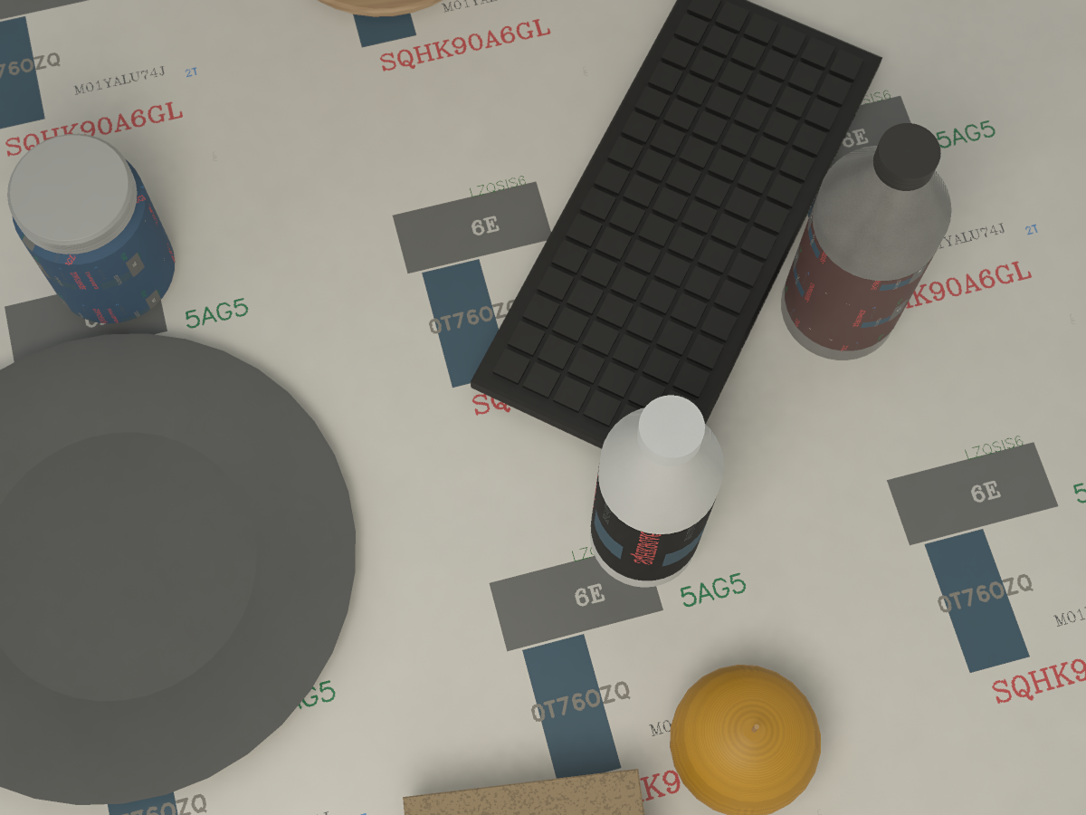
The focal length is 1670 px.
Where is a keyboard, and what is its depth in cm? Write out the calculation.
Pixel: (679, 219)
Endpoints: (582, 176), (779, 272)
Span in the image = √((779 - 582)² + (272 - 176)²) = 219 px
True span ≈ 13.0 cm
Depth = focal length · true span / span in the image = 1670 · 13.0 / 219 = 99.1 cm
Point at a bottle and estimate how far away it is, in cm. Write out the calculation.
Pixel: (867, 244)
Endpoints: (812, 209), (925, 271)
Span in the image = √((925 - 812)² + (271 - 209)²) = 129 px
True span ≈ 6.7 cm
Depth = focal length · true span / span in the image = 1670 · 6.7 / 129 = 86.7 cm
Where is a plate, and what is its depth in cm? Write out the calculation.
Pixel: (158, 565)
Endpoints: (177, 338), (177, 790)
Span in the image = 790 - 338 = 452 px
True span ≈ 25.3 cm
Depth = focal length · true span / span in the image = 1670 · 25.3 / 452 = 93.5 cm
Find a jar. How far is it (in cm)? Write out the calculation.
Pixel: (90, 228)
Endpoints: (37, 263), (147, 192)
Span in the image = √((147 - 37)² + (263 - 192)²) = 131 px
True span ≈ 6.9 cm
Depth = focal length · true span / span in the image = 1670 · 6.9 / 131 = 88.0 cm
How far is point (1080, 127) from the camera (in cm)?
102.2
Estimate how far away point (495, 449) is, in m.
0.948
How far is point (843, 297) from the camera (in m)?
0.890
